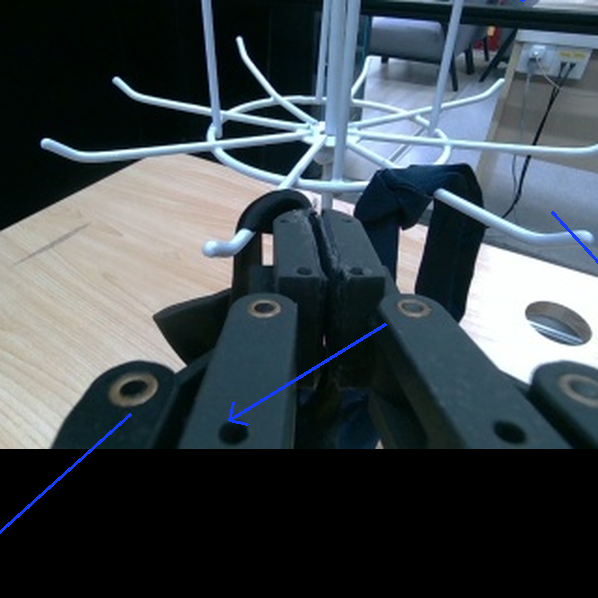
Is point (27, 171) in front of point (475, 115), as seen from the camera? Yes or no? yes
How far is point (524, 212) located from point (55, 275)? about 67.2 inches
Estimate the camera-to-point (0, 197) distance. about 37.6 inches
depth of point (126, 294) about 14.5 inches
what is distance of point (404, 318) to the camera about 2.7 inches
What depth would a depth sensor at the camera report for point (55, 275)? about 15.2 inches
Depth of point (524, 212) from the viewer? about 65.2 inches
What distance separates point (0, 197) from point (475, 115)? about 95.2 inches
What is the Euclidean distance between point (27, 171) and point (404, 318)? about 45.9 inches
